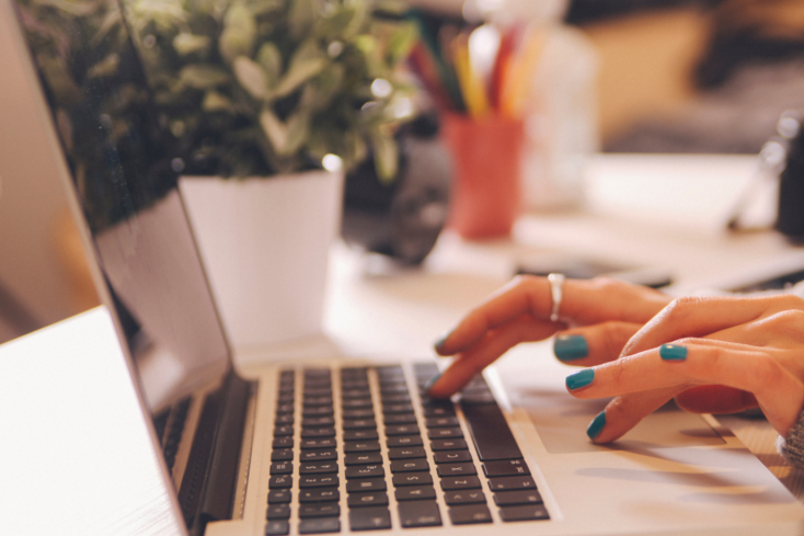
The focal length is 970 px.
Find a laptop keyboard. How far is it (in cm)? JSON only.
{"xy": [391, 455], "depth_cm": 40.3}
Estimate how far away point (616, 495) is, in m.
0.371
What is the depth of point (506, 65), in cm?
84.3
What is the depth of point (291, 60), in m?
0.541
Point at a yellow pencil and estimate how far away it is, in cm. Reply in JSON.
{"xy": [523, 72], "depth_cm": 85.5}
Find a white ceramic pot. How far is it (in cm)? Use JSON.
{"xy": [266, 251], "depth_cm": 56.6}
